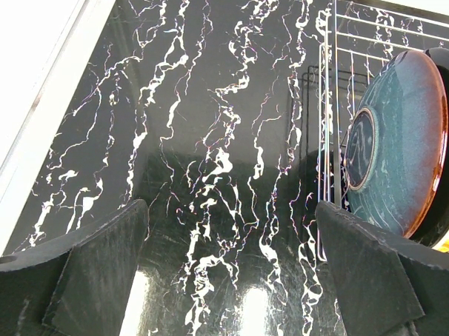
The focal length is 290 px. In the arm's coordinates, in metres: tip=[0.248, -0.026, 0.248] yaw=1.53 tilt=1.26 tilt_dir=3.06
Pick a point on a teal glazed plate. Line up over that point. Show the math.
Teal glazed plate: at (397, 138)
Where the gripper would land: (208, 257)
Gap right in the picture ≈ 0.152 m
Gap up in the picture ≈ 0.087 m
Picture right, in the arm's axes = (cos(yaw), sin(yaw)) = (cos(1.53), sin(1.53)) = (0.041, 0.999)
Picture up, in the arm's axes = (-sin(yaw), cos(yaw)) = (-0.999, 0.041)
Move = gap right × picture right + gap up × picture up = 0.152 × (0.041, 0.999) + 0.087 × (-0.999, 0.041) = (-0.081, 0.155) m
New position = tip + move = (0.248, -0.026) + (-0.081, 0.155) = (0.167, 0.129) m
Distance to move = √((-0.081)² + 0.155²) = 0.175 m
Lined up before the move (within 0.02 m)? 0.175 ≥ 0.02, so no
